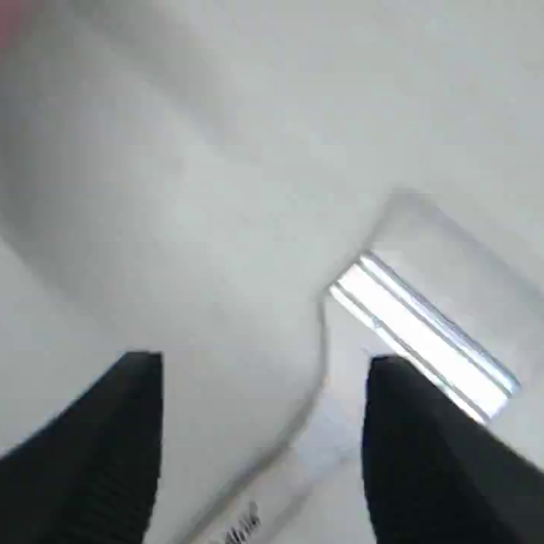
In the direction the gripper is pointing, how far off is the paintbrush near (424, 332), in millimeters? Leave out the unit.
181
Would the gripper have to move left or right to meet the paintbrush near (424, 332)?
right
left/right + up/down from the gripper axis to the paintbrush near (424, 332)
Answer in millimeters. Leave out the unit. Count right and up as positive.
78, -82
